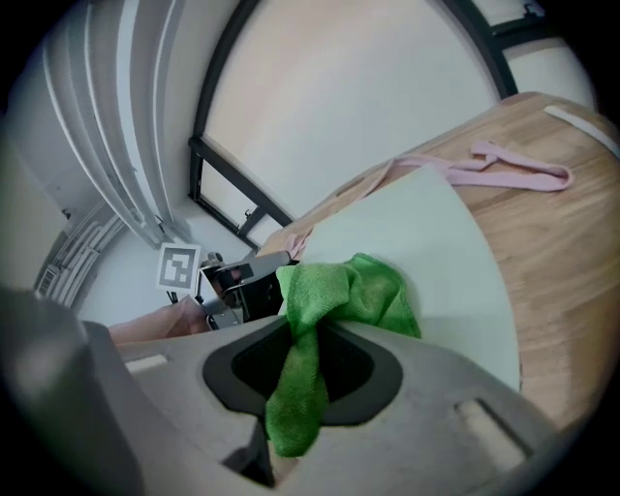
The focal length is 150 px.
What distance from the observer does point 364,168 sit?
0.76m

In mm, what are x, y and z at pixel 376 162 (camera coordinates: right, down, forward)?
(378, -459, 707)

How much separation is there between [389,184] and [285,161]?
897mm

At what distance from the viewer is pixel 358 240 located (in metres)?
0.18

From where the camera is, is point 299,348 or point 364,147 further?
point 364,147

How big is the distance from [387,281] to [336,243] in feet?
0.36

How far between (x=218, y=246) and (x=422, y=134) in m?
2.21

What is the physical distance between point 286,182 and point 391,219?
1032mm

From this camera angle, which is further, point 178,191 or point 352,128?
point 178,191

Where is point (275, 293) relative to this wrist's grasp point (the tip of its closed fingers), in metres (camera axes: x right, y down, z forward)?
(-0.045, 0.024, 0.120)

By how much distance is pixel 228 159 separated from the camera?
1.02m

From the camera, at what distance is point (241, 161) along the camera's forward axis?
3.302 ft

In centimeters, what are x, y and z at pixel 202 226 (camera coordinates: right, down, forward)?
(-134.7, -24.3, 164.5)

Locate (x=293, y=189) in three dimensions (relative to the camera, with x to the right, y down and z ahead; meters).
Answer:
(-0.114, -0.428, 1.083)

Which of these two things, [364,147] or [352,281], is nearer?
[352,281]

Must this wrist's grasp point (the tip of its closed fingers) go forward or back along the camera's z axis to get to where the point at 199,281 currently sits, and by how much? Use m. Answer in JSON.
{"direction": "forward", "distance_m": 0.048}

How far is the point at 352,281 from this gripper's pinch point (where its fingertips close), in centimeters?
4.8

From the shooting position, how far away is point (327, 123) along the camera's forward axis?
2.079 ft

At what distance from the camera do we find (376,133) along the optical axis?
587 mm

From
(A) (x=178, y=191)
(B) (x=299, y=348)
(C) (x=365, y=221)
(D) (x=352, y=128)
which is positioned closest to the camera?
(B) (x=299, y=348)

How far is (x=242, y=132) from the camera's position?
0.80 meters

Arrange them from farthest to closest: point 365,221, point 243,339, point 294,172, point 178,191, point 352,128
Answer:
point 178,191, point 294,172, point 352,128, point 365,221, point 243,339

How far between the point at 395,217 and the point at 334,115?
0.76m

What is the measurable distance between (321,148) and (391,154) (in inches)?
15.49

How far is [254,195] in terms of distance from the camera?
3.814ft

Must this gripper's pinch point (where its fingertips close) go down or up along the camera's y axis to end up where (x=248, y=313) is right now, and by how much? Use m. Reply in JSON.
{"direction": "down", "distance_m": 0.061}

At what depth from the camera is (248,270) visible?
18.8cm
